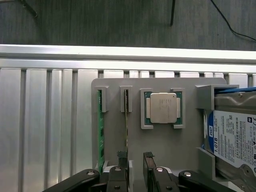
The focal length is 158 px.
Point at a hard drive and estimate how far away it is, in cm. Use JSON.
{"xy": [232, 136], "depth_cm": 17.3}
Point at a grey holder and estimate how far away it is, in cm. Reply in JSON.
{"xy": [160, 144], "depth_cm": 23.8}
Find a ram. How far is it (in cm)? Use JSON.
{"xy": [126, 120], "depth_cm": 23.4}
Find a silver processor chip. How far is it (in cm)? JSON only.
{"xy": [162, 108], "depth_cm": 22.5}
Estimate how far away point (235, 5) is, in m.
1.148
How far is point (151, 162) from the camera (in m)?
0.124
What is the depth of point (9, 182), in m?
0.235
